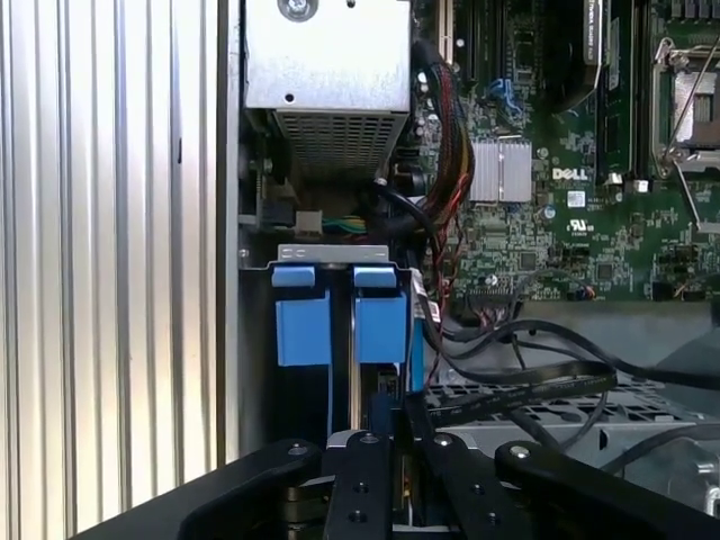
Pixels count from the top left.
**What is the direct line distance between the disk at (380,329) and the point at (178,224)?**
around 206 millimeters

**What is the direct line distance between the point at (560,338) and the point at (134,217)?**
around 326 millimeters

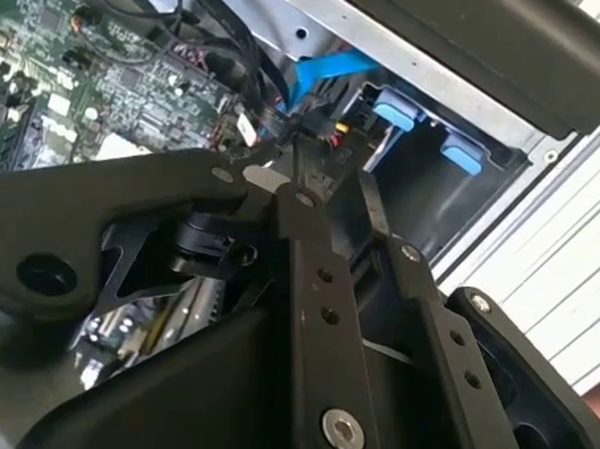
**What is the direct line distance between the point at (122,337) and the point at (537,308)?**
around 351 millimeters

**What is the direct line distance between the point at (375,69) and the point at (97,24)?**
around 217 millimeters

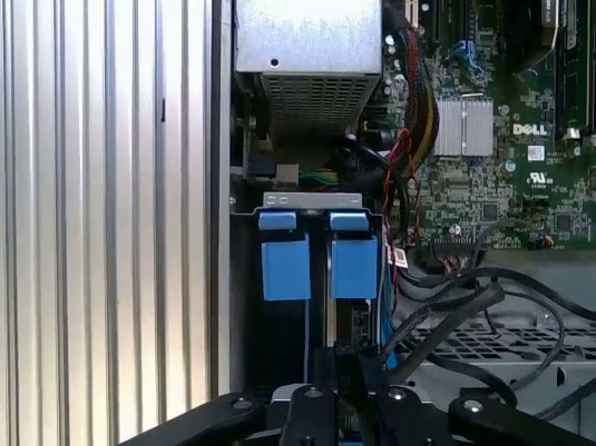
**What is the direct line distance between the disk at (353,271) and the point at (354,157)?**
around 111 millimeters

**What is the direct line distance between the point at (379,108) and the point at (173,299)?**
around 214 millimeters

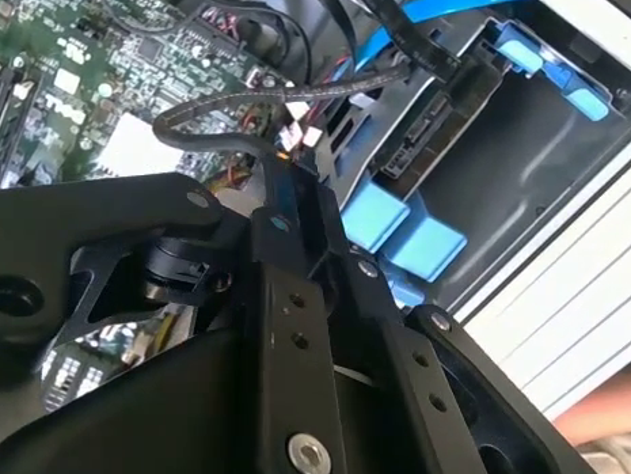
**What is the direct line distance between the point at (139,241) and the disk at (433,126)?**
around 145 millimeters

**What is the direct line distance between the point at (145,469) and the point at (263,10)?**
around 282 millimeters

